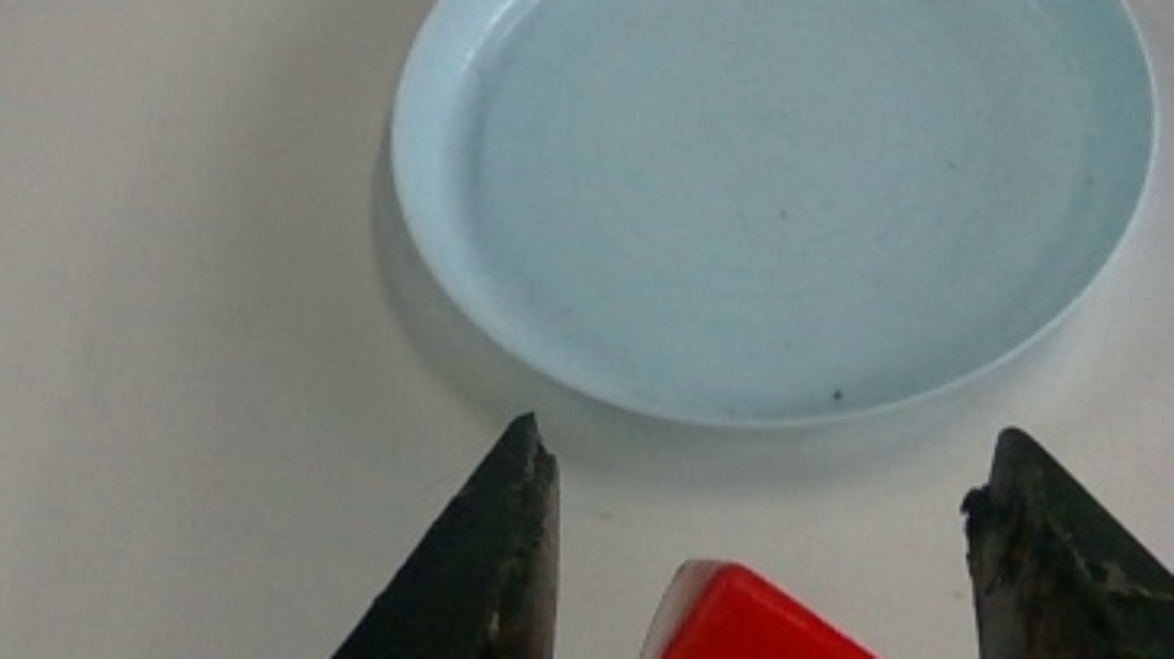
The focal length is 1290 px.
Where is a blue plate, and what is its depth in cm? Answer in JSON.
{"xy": [775, 129], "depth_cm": 33.3}
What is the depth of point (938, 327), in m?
0.291
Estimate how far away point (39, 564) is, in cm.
28.6
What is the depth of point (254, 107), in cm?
36.3
